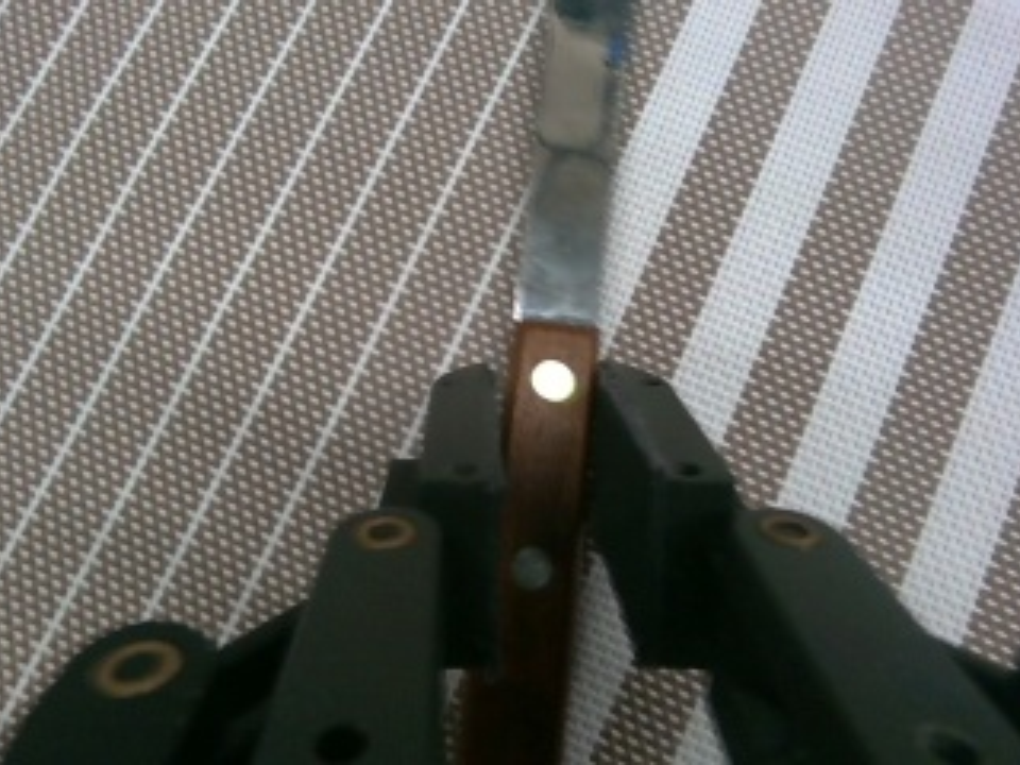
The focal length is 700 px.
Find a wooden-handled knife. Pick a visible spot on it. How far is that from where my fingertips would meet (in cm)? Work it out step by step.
Where the fingertips would meet: at (535, 422), depth ≈ 11.2 cm
Wooden-handled knife: at (517, 693), depth ≈ 8.3 cm
Ahead = object depth − fingertip depth = 8.3 − 11.2 = -2.9 cm
Right of the fingertips ≈ -0.4 cm
Down from the fingertips ≈ 3.1 cm
Distance = √(ahead² + right² + down²) = √((-2.9)² + (-0.4)² + 3.1²) = 4.3 cm
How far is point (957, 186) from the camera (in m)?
0.117
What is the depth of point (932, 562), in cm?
10.8
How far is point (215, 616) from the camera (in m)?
0.108
